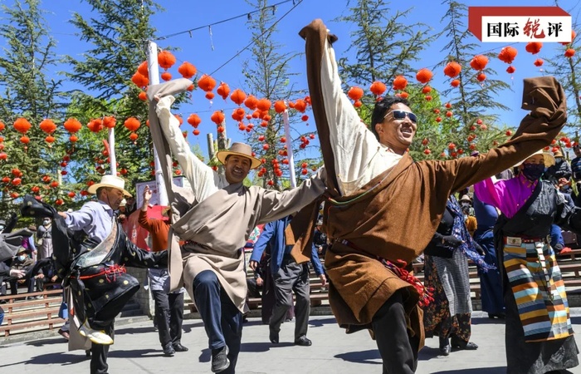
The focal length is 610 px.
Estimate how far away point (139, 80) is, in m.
10.742
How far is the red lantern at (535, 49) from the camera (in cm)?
1317.2
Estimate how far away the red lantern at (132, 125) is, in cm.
1249.2
